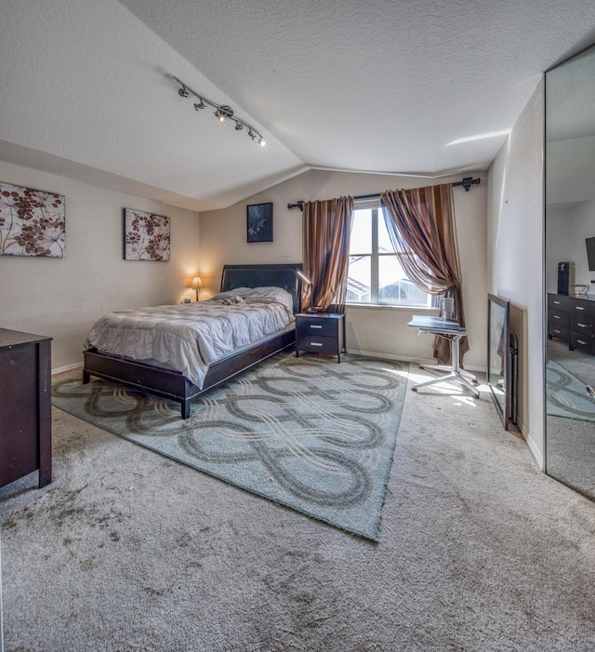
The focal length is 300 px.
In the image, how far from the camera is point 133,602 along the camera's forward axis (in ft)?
3.56

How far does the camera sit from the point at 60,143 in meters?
2.85

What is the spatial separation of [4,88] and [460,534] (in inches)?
156

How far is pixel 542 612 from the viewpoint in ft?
3.40

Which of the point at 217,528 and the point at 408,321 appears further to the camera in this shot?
the point at 408,321

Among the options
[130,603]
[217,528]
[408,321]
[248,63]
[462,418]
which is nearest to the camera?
[130,603]

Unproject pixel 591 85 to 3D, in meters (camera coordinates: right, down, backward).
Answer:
(1.50, -1.23, -1.52)

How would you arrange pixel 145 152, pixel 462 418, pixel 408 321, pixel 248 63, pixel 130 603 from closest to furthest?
pixel 130 603, pixel 248 63, pixel 462 418, pixel 145 152, pixel 408 321

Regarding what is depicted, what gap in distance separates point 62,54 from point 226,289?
130 inches

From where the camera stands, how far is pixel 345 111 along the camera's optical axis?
241 cm

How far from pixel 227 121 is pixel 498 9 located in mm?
2381

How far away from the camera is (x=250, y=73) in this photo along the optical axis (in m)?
2.15

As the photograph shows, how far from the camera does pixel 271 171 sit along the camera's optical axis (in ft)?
14.0

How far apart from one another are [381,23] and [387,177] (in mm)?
2644

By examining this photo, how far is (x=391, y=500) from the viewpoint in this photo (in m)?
1.56

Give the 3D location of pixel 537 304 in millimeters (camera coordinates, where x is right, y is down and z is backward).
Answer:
(1493, -133, -1859)

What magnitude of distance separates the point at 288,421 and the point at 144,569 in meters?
1.33

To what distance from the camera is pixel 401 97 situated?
6.89 feet

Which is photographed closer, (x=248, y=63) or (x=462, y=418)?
(x=248, y=63)

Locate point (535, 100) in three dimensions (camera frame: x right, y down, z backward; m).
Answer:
(1.50, -1.42, -1.89)

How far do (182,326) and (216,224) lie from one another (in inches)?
133

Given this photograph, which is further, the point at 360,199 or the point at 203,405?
the point at 360,199

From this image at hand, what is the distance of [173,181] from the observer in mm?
4020
